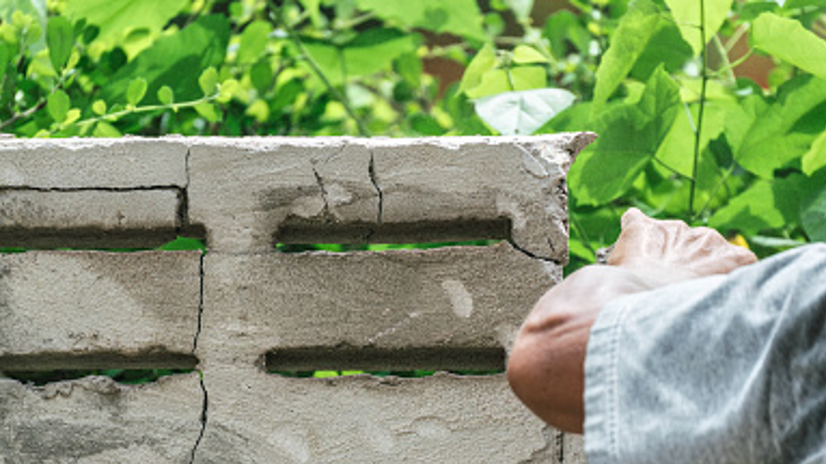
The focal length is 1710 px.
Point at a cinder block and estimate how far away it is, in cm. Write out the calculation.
Location: (384, 190)
Endpoints: (190, 190), (561, 190)
Apparent span = 561 - 190 = 371 px
True span: about 38.0 cm
Depth = focal length * true span / apparent span = 1710 * 38.0 / 371 = 175.1 cm
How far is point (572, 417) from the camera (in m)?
1.30
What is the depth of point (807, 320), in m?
1.17
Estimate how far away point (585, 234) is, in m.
2.01
